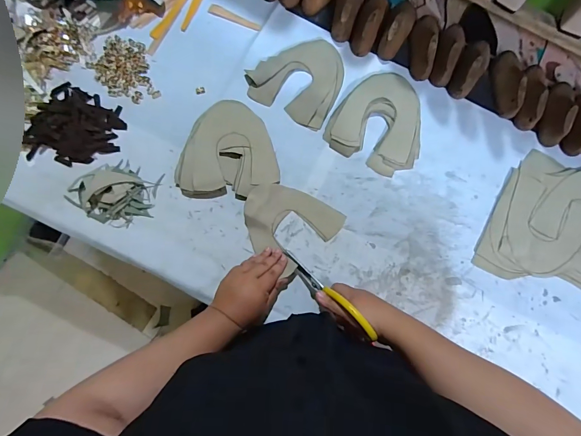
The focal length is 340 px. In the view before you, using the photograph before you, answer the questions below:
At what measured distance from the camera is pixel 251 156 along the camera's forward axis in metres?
0.617

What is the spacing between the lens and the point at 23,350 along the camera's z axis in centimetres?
137.0

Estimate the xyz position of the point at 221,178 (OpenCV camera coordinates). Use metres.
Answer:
(-0.121, -0.069, 0.605)

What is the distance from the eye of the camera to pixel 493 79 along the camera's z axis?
67.9 cm

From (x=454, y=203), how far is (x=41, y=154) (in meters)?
0.758

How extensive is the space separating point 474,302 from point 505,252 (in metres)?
0.108

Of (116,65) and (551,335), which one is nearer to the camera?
(551,335)

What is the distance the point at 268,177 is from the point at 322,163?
0.105m

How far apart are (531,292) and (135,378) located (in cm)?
65.0

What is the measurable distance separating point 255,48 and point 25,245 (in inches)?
50.25

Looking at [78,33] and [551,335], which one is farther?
[78,33]

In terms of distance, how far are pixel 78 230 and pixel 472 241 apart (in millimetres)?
703

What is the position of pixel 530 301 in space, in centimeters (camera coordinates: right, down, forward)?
(43.0, 14.9, 60.2)

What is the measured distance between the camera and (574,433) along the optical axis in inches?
13.04

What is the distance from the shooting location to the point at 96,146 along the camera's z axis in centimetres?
63.3

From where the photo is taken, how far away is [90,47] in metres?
0.677

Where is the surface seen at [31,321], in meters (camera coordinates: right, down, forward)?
(-1.045, 0.416, 1.391)

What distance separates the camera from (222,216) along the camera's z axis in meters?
0.617

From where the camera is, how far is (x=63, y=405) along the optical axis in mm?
337

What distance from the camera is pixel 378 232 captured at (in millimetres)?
618
